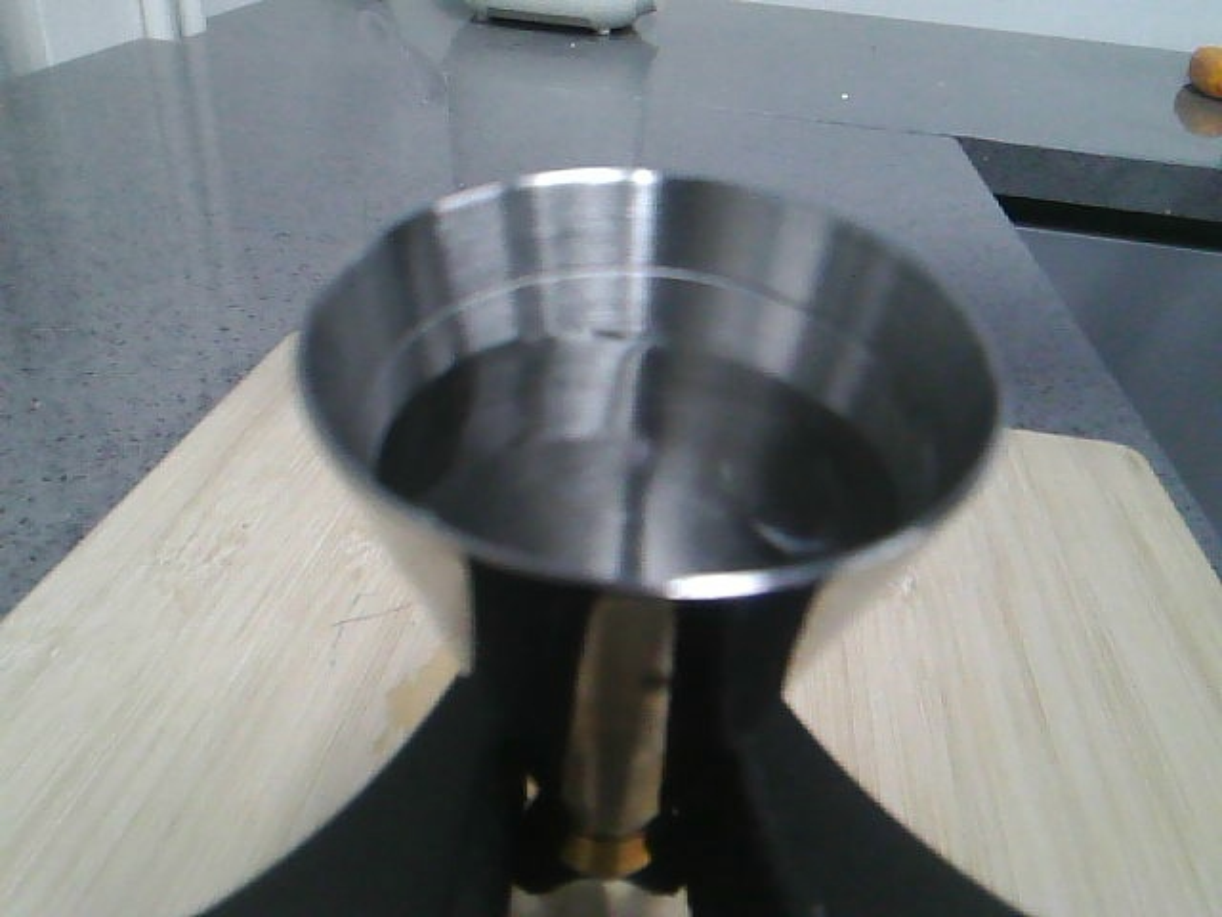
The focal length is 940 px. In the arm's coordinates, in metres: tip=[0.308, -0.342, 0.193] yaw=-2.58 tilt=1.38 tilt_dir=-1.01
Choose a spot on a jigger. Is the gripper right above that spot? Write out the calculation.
Jigger: pixel (642, 415)
Spot straight below the gripper: (608, 688)
Offset right in the image ~ 0.002 m
Offset up in the image ~ -0.007 m (measured in the arm's xy plane; from this camera angle, the point appears above the landing spot)
Image right, in the arm's axes = (cos(yaw), sin(yaw)) = (cos(-2.58), sin(-2.58)) = (-0.846, -0.533)
Image up, in the arm's axes = (-sin(yaw), cos(yaw)) = (0.533, -0.846)
Move = offset right * image right + offset up * image up = 0.002 * (-0.846, -0.533) + (-0.007) * (0.533, -0.846) = (-0.005, 0.005) m
Target = tip + move = (0.308, -0.342) + (-0.005, 0.005) = (0.303, -0.337) m
Length of the move = sqrt((-0.005)**2 + 0.005**2) = 0.007 m
Lined up (within 0.02 m)? 0.007 < 0.02, so yes
